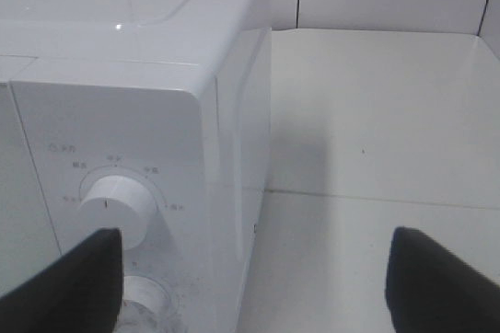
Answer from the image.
Suppose a robot must pull the round button at (116, 202), not push it, so it ends up further off-centre in the image. Which side of the round button at (116, 202) should the gripper hold, right or left?
=> left
Which half of the frame is the worse place to drop a tool that must not touch the round button at (116, 202), left or right?
=> left
Is it true that the part of the microwave at (116, 75) is anywhere but the right half of the image?
=> yes
